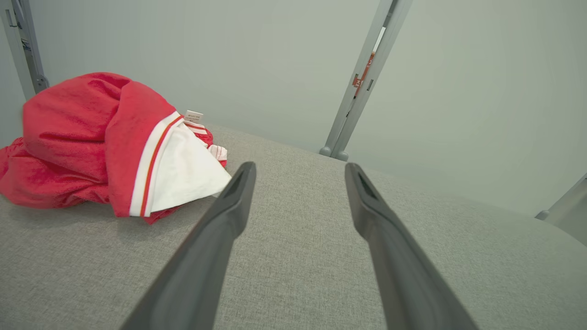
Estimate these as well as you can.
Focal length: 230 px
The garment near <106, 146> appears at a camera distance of 0.199 m.
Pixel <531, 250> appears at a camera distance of 0.374 m.
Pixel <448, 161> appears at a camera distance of 0.799 m.
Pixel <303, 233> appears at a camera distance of 0.270 m.
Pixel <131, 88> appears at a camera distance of 0.237 m.
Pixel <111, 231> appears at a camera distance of 0.215 m.
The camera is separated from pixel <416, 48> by 0.627 m.
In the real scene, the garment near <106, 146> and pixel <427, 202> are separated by 0.481 m, point to point.
